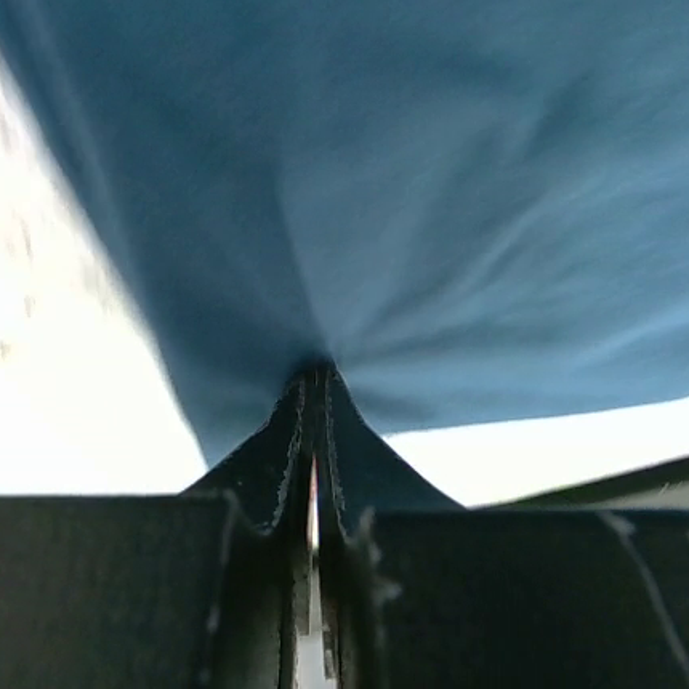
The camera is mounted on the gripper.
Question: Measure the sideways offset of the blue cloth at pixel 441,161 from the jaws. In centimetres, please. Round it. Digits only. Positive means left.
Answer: -2

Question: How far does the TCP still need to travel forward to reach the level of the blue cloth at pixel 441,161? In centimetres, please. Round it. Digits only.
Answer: 1

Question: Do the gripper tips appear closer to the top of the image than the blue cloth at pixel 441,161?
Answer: no

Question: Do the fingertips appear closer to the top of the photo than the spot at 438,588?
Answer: yes

